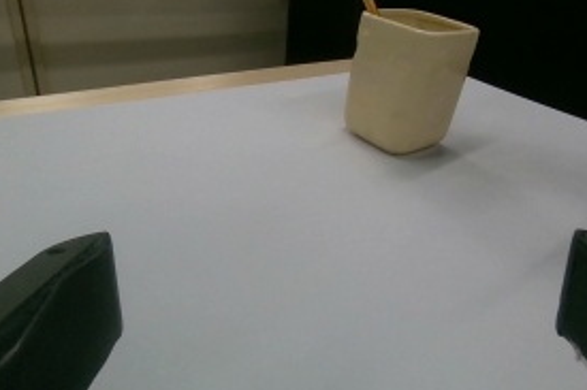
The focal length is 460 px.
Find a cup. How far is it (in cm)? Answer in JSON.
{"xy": [406, 79], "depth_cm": 38.0}
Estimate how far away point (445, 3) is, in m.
1.002
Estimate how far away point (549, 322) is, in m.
0.264
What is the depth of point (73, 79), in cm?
143.2
